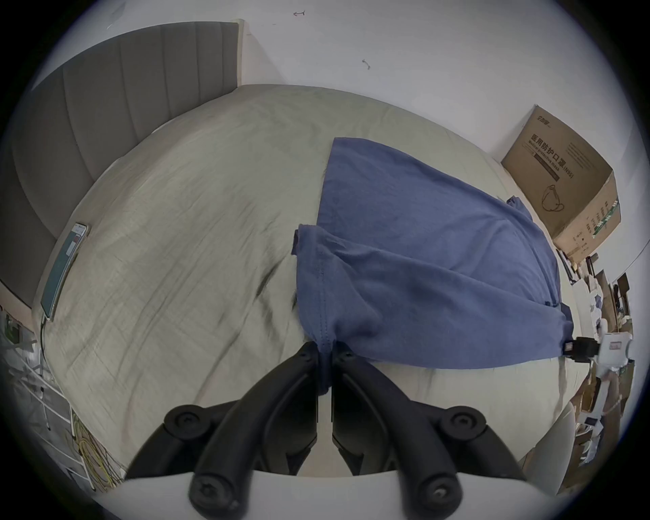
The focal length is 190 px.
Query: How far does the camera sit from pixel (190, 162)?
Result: 22.5 cm
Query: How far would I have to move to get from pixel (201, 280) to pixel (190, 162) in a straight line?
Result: 21.7 cm
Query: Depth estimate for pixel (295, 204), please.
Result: 20.4 cm
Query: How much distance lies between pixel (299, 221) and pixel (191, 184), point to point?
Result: 16.0 cm
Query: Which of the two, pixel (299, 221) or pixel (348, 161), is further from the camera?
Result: pixel (348, 161)
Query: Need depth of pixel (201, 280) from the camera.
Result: 14.1 cm
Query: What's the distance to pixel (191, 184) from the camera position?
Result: 19.9 cm
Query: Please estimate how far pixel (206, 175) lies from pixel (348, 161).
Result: 20.6 cm
